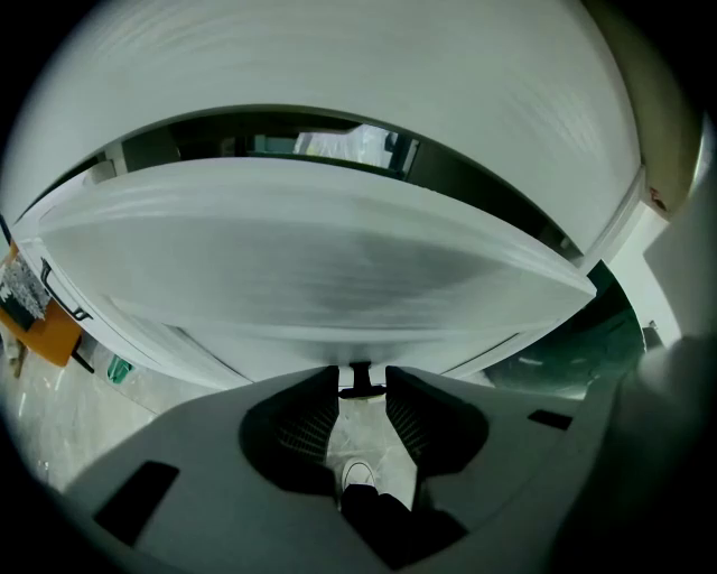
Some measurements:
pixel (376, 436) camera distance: 17.1 in.
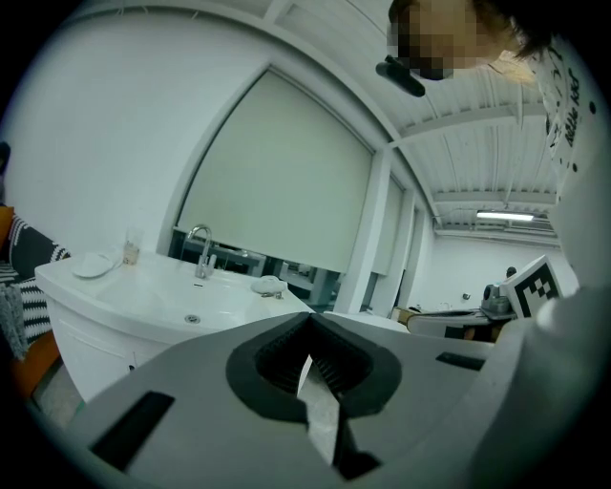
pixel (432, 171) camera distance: 71.0 in.
